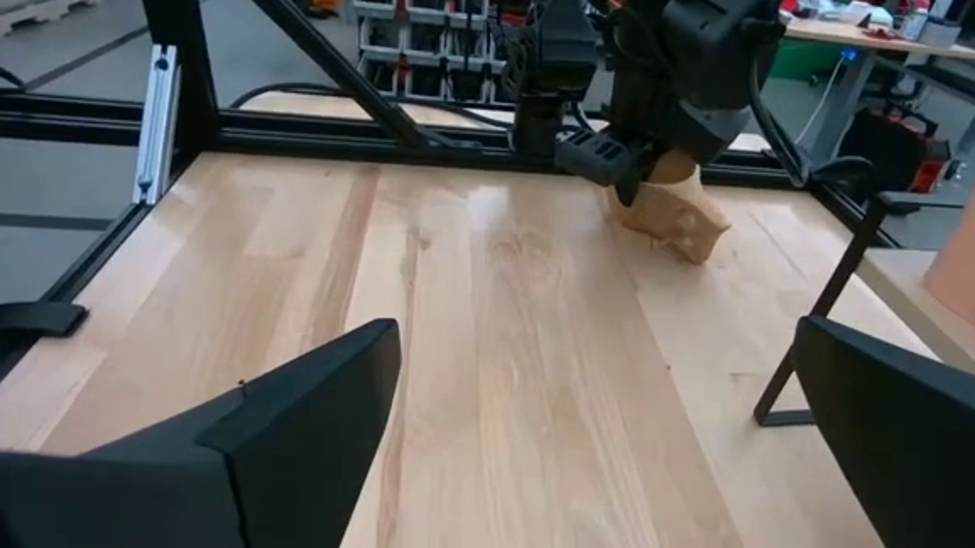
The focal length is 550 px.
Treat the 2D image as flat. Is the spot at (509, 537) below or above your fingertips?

below

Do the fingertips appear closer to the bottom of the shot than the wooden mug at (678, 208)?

yes

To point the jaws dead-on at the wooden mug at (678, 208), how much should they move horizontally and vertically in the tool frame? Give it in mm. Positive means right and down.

(118, 96)

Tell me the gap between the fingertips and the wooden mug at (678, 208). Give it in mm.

436

